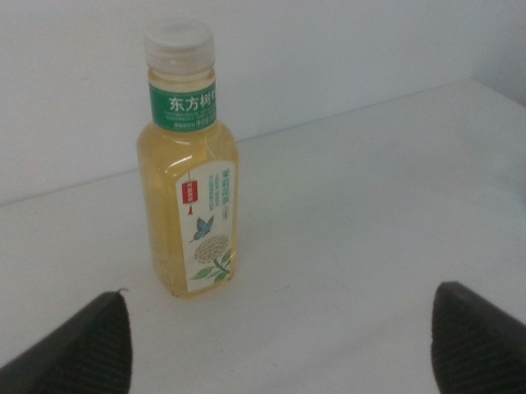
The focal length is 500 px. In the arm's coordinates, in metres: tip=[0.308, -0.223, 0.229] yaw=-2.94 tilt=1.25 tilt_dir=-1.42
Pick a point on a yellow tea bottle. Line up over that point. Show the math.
Yellow tea bottle: pixel (190, 176)
Spot straight below the gripper: below the picture
Offset right in the picture ≈ -0.040 m
Offset up in the picture ≈ 0.183 m
Picture right, in the arm's axes = (cos(yaw), sin(yaw)) = (cos(-2.94), sin(-2.94)) = (-0.980, -0.200)
Picture up, in the arm's axes = (-sin(yaw), cos(yaw)) = (0.200, -0.980)
Move = offset right × picture right + offset up × picture up = -0.040 × (-0.980, -0.200) + 0.183 × (0.200, -0.980) = (0.076, -0.171) m
Goal = tip + move = (0.308, -0.223) + (0.076, -0.171) = (0.384, -0.394) m
Length of the move = √(0.076² + (-0.171)²) = 0.187 m
Lined up before the move (within 0.02 m)? 0.187 ≥ 0.02, so no
